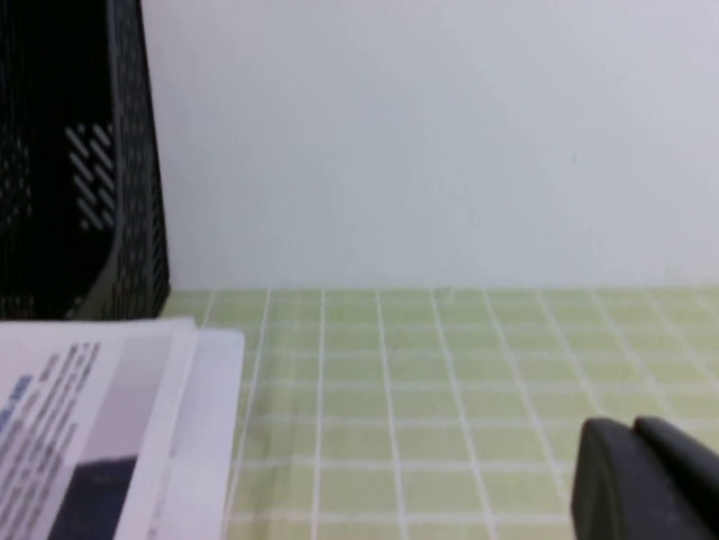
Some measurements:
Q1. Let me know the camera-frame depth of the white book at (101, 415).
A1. about 8.8 inches

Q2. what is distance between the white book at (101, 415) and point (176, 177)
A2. about 12.4 inches

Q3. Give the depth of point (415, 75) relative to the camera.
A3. about 18.7 inches

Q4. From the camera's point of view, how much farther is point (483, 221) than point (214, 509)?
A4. about 12.1 inches

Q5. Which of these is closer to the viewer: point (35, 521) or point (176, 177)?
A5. point (35, 521)

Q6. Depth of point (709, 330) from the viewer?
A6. about 19.4 inches

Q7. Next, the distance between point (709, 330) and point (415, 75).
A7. about 11.0 inches

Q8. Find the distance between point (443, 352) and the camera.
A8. about 18.2 inches

